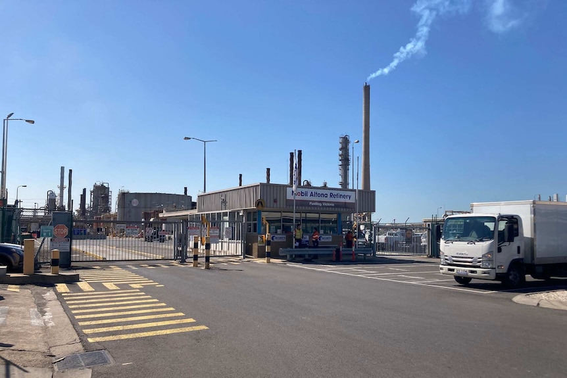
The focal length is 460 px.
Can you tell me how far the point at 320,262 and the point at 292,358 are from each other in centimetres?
1869

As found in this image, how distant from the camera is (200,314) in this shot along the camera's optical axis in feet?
31.2

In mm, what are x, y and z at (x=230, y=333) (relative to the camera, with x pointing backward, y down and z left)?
(-7852, 2489, 911)

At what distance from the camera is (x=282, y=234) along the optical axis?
90.0 feet

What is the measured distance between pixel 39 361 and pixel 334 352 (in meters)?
4.13

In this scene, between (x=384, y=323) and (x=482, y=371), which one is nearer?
(x=482, y=371)

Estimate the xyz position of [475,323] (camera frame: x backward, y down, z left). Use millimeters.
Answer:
(-8953, 2644, -3760)

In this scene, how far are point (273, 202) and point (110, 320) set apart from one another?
18.7 meters

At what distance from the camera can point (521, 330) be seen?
838 cm

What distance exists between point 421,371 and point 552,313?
20.7ft

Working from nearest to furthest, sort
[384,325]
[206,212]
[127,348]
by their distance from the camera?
[127,348]
[384,325]
[206,212]

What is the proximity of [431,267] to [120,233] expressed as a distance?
16784mm

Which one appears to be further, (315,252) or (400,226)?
(400,226)

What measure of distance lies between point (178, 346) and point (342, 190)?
2394cm

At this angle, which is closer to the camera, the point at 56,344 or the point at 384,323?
the point at 56,344

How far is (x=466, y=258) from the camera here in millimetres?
14641

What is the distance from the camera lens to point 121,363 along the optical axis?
623 centimetres

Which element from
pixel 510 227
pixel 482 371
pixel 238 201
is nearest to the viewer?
pixel 482 371

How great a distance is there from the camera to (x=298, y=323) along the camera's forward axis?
865 cm

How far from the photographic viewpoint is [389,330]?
8156 millimetres

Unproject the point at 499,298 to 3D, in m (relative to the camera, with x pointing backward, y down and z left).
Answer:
(-12.59, 3.03, -5.96)

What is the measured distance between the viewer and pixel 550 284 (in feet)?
53.1

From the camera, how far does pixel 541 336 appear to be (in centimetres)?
794
